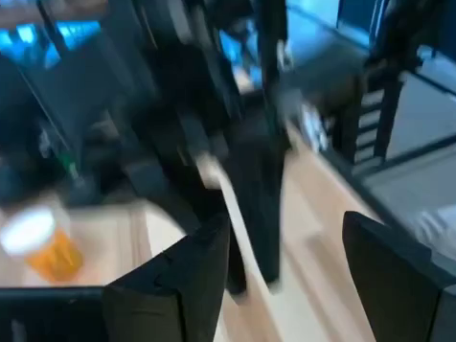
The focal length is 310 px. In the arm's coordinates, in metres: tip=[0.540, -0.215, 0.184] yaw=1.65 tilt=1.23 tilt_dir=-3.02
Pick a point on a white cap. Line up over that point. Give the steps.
White cap: pixel (27, 232)
Spot straight below the gripper: below the image
Gap right in the image ≈ -0.240 m
Gap up in the image ≈ 0.112 m
Image right, in the arm's axes = (cos(yaw), sin(yaw)) = (cos(1.65), sin(1.65)) = (-0.079, 0.997)
Image up, in the arm's axes = (-sin(yaw), cos(yaw)) = (-0.997, -0.079)
Move = gap right × image right + gap up × image up = -0.240 × (-0.079, 0.997) + 0.112 × (-0.997, -0.079) = (-0.093, -0.248) m
Target = tip + move = (0.540, -0.215) + (-0.093, -0.248) = (0.447, -0.463) m
Length of the move = √((-0.093)² + (-0.248)²) = 0.265 m
Lined up already (within 0.02 m)? 0.265 ≥ 0.02, so no
